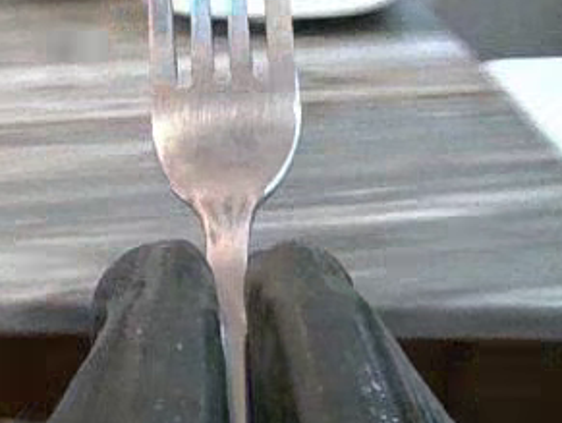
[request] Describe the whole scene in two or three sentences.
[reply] Two dark gripper fingers hold a metal fork with its tines pointing away from the gripper. Behind it is a grey, streaked surface that looks like a wooden tabletop. Part of a pale dish shows at the top edge, and a flat white shape shows at the right.
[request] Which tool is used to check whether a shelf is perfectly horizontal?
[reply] A spirit level
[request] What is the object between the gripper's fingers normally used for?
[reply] Picking up and eating food
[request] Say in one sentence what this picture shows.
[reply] A gripper with two dark fingers is holding a metal fork in front of a grey, wood-look surface.
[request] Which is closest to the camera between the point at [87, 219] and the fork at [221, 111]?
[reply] The fork at [221, 111]
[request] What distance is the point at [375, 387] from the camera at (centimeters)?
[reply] 6.7 centimeters
